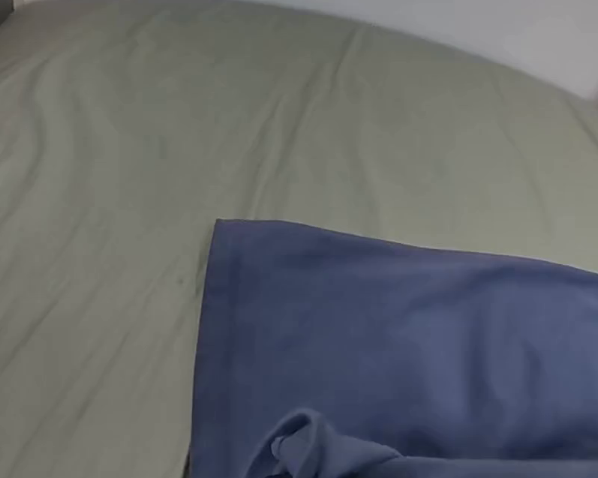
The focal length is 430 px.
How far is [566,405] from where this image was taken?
23.5cm

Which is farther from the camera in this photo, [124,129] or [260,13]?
[260,13]

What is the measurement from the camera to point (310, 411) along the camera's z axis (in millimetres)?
197

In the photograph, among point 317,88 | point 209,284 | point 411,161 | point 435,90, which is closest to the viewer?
point 209,284

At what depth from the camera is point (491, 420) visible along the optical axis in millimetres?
219

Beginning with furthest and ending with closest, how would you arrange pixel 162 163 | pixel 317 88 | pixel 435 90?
pixel 435 90, pixel 317 88, pixel 162 163

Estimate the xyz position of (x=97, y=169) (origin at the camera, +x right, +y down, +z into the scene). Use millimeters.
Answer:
(-166, -61, 329)

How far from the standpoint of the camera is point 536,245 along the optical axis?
1.205 feet

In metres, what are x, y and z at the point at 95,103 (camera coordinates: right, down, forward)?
(-0.212, -0.149, 0.409)

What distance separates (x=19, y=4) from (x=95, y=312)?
0.896 metres

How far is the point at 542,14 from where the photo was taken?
2.620 feet

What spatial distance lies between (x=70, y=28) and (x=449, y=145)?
0.604m

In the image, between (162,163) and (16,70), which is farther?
(16,70)

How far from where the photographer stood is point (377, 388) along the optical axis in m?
0.226

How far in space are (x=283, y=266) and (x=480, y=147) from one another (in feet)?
1.114

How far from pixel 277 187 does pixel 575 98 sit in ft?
3.003

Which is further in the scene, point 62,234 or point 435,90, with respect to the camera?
point 435,90

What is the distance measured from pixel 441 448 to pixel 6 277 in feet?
0.946

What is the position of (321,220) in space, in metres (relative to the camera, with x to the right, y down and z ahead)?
(0.017, -0.015, 0.328)

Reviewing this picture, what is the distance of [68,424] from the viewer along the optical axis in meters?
0.182

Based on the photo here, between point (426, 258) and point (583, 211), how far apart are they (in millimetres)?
287

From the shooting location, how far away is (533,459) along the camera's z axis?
205 mm

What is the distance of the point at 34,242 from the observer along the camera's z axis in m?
0.264
